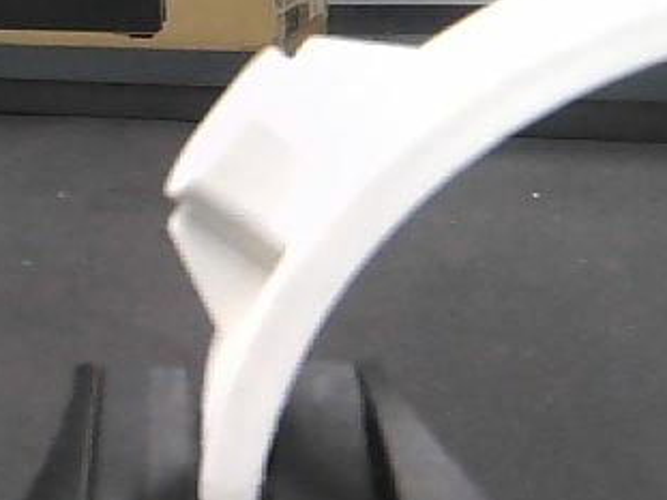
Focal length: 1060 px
How far is point (464, 26) from where the picture was taken? In cm, please.
9.7 cm

At what distance from the camera does point (494, 449) appear? In cm, please.
61.9 cm

Is point (640, 43) less than 4.1 cm from the camera?
no

What's the camera depth reading for point (284, 230)? In cm, please.
8.8 cm

